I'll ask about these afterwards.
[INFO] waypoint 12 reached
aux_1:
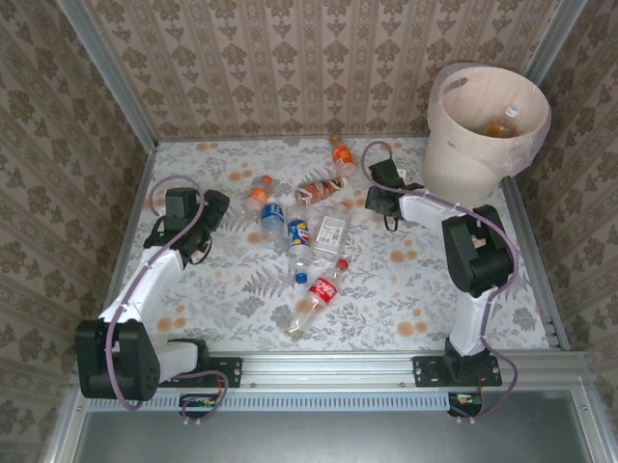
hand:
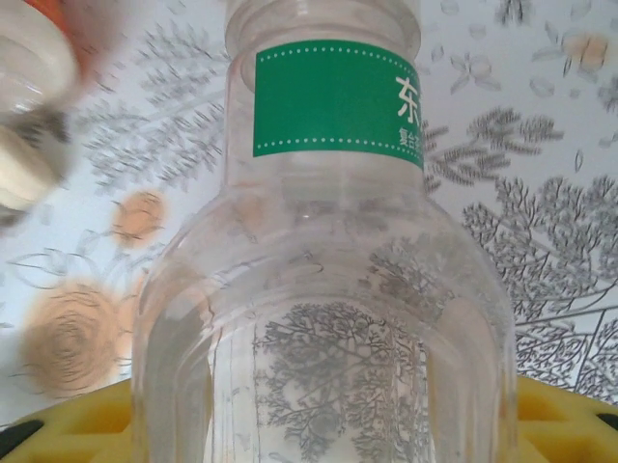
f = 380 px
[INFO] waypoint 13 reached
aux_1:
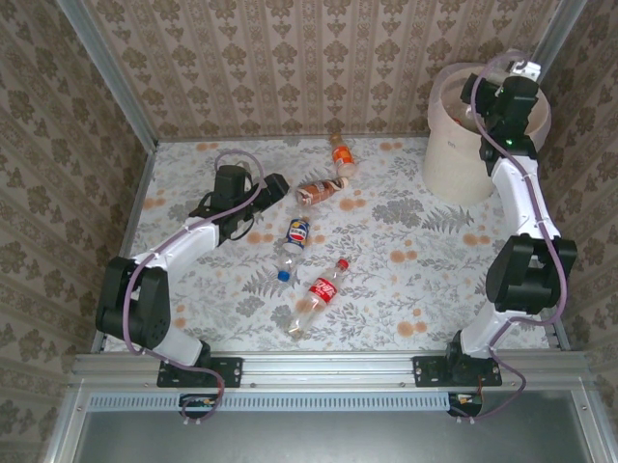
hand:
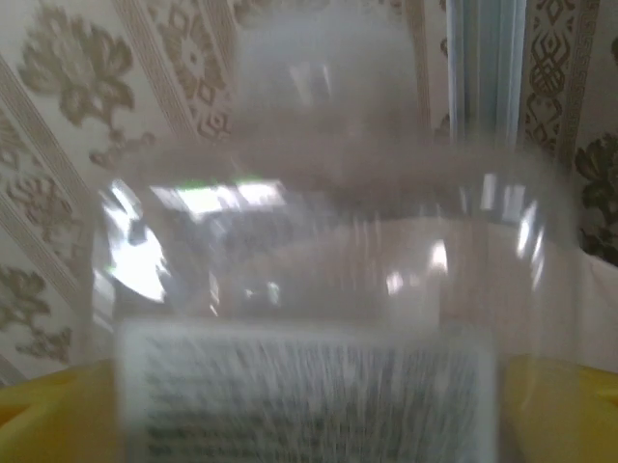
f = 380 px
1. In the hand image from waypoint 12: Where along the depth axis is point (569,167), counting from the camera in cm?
Roughly 13.8 centimetres from the viewpoint.
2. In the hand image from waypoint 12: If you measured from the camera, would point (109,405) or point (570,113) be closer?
That would be point (109,405).
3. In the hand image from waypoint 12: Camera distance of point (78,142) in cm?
The depth is 16.4 centimetres.
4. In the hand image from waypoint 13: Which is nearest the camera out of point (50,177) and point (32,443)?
Looks like point (32,443).
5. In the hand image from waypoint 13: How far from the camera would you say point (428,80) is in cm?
Roughly 31.1 centimetres from the viewpoint.
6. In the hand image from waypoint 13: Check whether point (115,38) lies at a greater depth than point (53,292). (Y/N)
N
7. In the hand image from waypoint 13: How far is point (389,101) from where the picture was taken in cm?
31.0 centimetres.
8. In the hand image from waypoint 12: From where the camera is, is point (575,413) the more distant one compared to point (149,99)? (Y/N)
N
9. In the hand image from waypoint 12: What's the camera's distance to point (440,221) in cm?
About 13.3 centimetres from the camera.
